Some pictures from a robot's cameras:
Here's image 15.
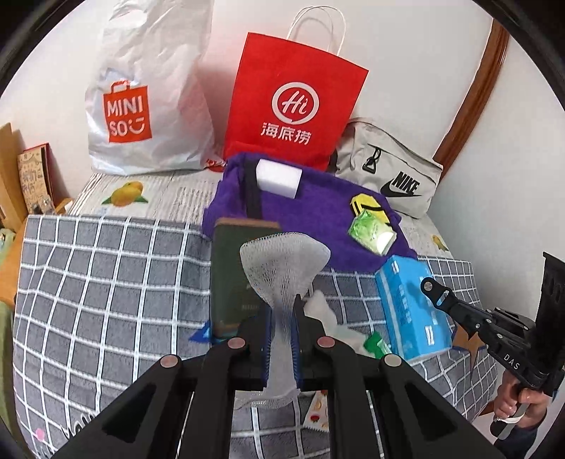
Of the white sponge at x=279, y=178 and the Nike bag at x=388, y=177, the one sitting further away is the Nike bag.
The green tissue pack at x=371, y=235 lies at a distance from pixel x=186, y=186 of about 32.4 cm.
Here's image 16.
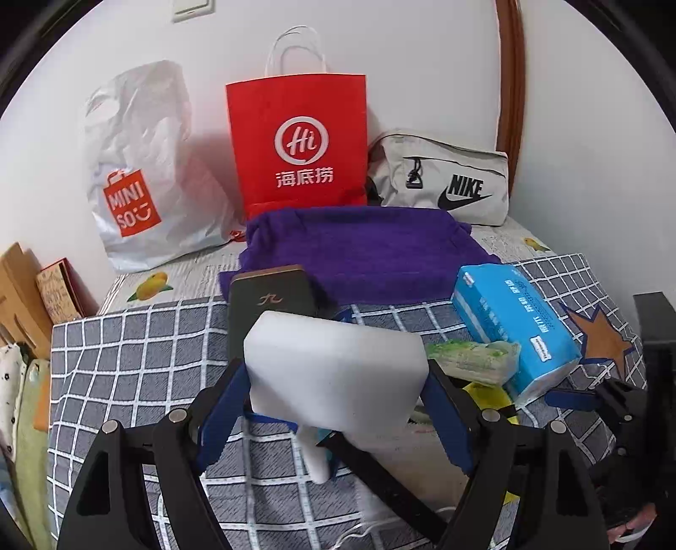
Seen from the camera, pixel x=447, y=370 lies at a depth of 18.2 cm.
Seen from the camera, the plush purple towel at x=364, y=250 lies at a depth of 38.5 cm.
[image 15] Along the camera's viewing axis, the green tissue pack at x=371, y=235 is 34.2 cm out.
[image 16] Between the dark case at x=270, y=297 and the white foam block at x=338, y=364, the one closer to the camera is the white foam block.
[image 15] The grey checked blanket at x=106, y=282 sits 19.5 cm from the camera.
